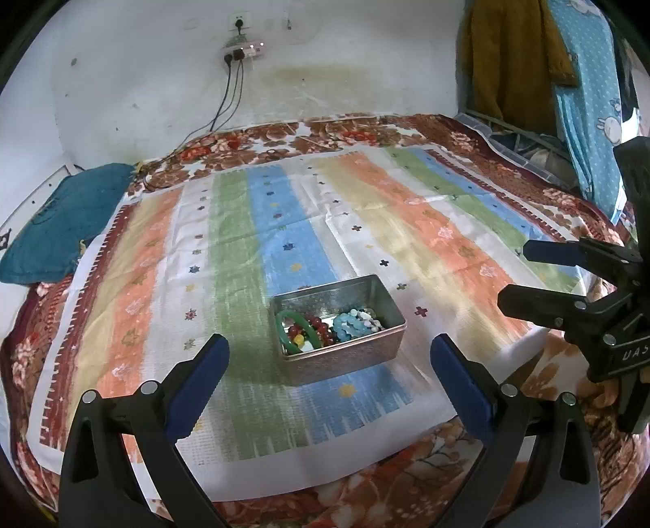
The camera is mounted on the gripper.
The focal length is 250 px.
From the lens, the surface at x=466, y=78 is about 0.923 m away.
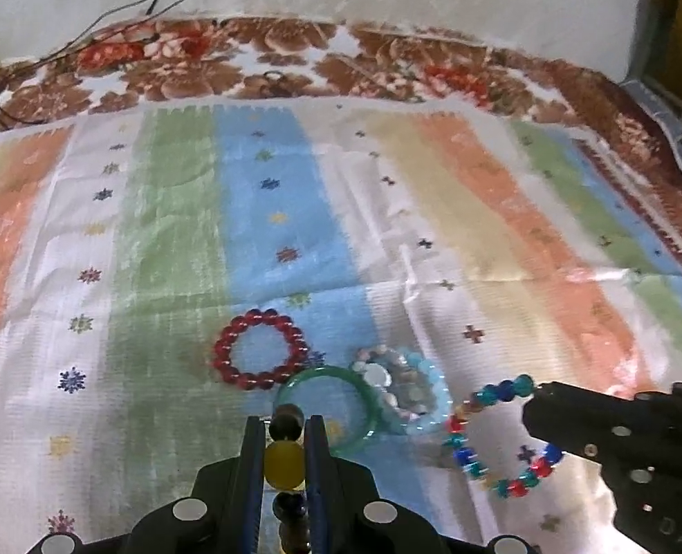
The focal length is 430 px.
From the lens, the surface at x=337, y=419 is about 0.290 m away.
